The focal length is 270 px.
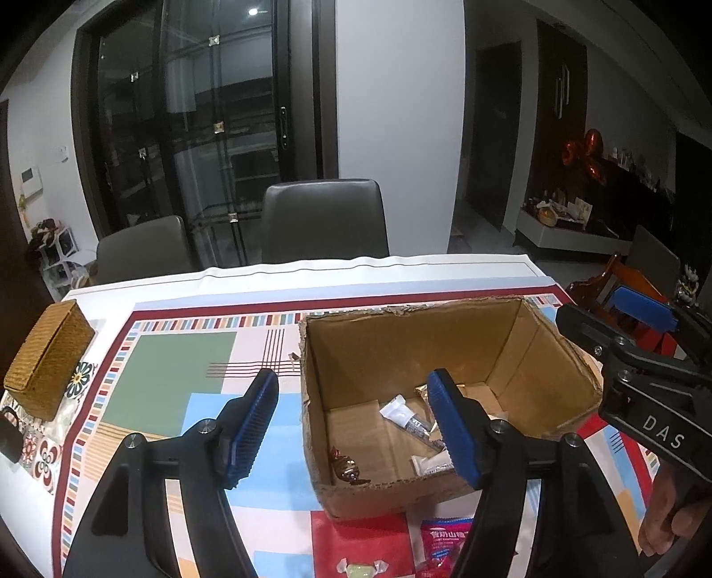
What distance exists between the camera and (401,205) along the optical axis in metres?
1.27

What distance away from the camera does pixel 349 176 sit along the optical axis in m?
1.16

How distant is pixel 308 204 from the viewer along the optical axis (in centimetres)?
77.7

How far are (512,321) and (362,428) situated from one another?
20.6 centimetres

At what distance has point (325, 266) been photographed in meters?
0.57

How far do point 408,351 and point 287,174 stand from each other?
122.5 centimetres

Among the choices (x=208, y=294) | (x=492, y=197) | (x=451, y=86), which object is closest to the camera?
(x=208, y=294)

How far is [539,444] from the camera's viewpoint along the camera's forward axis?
0.214 feet

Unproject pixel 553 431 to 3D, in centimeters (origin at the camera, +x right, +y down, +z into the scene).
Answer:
(13.3, 8.5, 13.0)

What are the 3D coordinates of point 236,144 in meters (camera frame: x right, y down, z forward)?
(-0.573, -0.777, 1.098)

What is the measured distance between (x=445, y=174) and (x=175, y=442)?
1.39 metres

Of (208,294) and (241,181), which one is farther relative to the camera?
(241,181)

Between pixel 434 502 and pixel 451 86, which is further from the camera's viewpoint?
pixel 451 86

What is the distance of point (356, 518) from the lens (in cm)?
19.3

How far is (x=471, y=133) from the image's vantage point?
105.51 inches

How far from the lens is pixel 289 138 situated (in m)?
1.10

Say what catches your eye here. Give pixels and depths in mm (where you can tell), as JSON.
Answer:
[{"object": "wicker box", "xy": [49, 360]}, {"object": "white tube packet", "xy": [401, 411], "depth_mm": 290}, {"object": "pink packet", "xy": [445, 534]}, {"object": "foil-wrapped candy", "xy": [347, 467], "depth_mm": 244}, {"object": "open cardboard box", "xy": [401, 343], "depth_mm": 257}, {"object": "green wrapped candy", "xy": [361, 569]}]

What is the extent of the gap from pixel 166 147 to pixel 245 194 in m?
0.55
